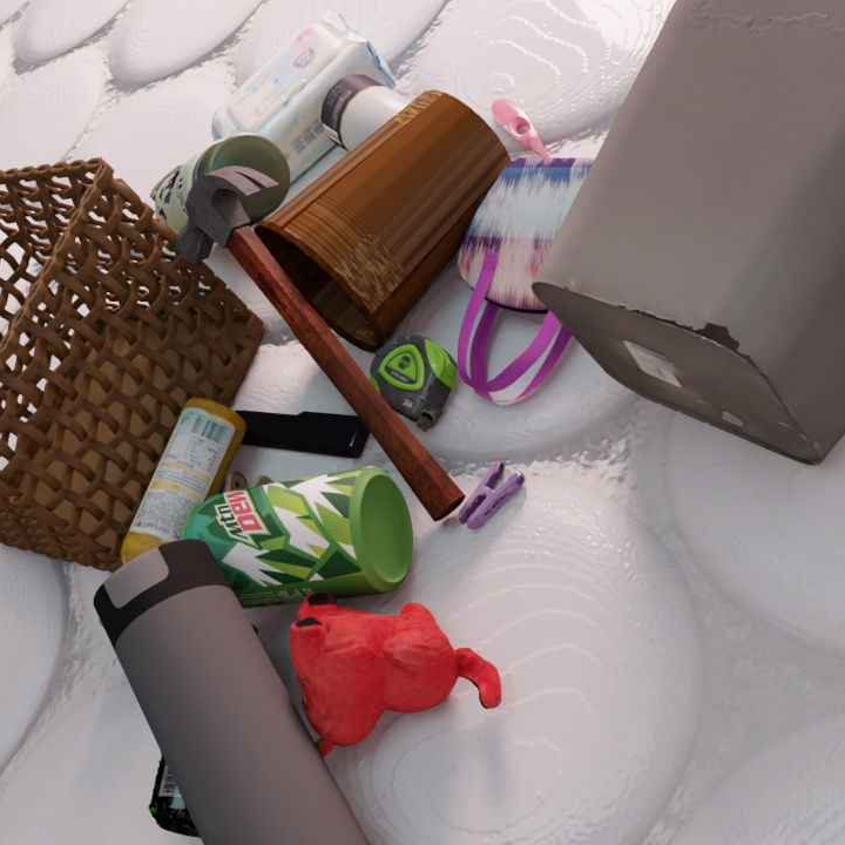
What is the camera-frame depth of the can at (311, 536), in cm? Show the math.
Edges: (182, 539), (407, 502)
True size across the view ≈ 15.5 cm
Size in the image = √((407 − 182)² + (539 − 502)²) = 228 px
Focal length ≈ 1080 px
Distance = focal length × true size / size in the image = 1080 × 15.5 / 228 = 73.4 cm
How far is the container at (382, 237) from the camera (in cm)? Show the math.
Edges: (304, 298), (499, 138)
True size across the view ≈ 19.3 cm
Size in the image = √((499 − 304)² + (298 − 138)²) = 252 px
Distance = focal length × true size / size in the image = 1080 × 19.3 / 252 = 82.7 cm
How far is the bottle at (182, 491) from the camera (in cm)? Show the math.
Edges: (199, 397), (124, 564)
True size across the view ≈ 13.9 cm
Size in the image = √((199 − 124)² + (564 − 397)²) = 183 px
Distance = focal length × true size / size in the image = 1080 × 13.9 / 183 = 82.0 cm
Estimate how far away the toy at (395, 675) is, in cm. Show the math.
Edges: (295, 674), (499, 675)
True size across the view ≈ 12.5 cm
Size in the image = √((499 − 295)² + (675 − 674)²) = 204 px
Distance = focal length × true size / size in the image = 1080 × 12.5 / 204 = 66.2 cm
